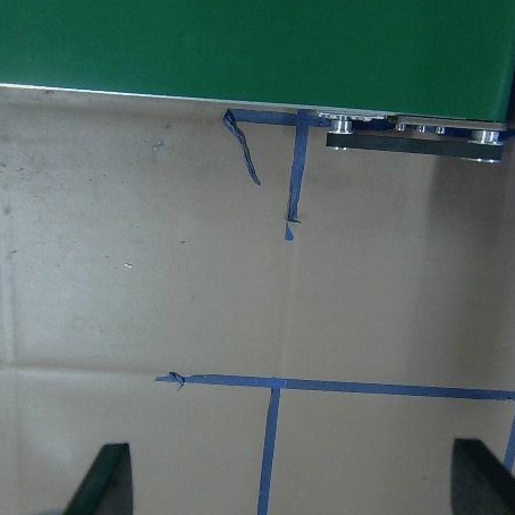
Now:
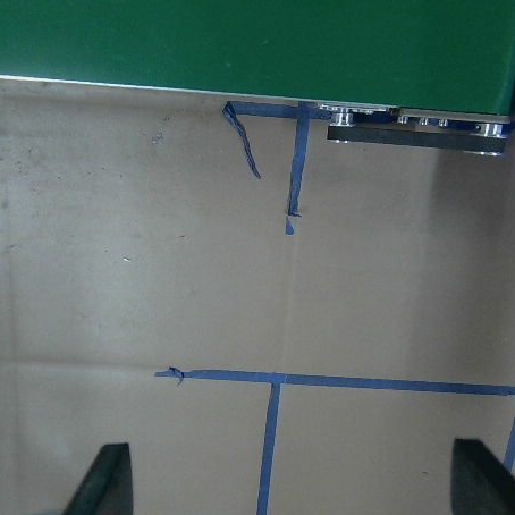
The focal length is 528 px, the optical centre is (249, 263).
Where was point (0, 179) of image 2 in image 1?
[3, 186]
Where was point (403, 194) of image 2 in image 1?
[401, 200]
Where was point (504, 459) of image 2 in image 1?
[503, 462]
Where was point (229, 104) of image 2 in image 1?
[230, 112]
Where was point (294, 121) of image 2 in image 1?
[293, 129]
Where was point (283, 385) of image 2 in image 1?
[282, 389]
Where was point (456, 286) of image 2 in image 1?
[454, 291]
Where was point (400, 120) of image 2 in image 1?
[398, 128]
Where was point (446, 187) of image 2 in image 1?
[444, 194]
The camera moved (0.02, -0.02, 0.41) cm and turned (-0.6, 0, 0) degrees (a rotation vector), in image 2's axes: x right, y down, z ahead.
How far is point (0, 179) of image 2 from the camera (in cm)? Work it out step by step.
In image 1: (3, 186)
Lens distortion: small
With the camera's turn undone = (3, 186) rotated by (0.6, 0, 0) degrees = (3, 180)
Shift in x = 3 - 0 = 3 px, too small to triangulate
Estimated depth ≈ 43.9 cm
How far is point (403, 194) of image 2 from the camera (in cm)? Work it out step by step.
In image 1: (401, 200)
Lens distortion: small
With the camera's turn undone = (401, 200) rotated by (0.6, 0, 0) degrees = (401, 194)
Shift in x = 401 - 403 = -2 px, too small to triangulate
Estimated depth ≈ 44.8 cm
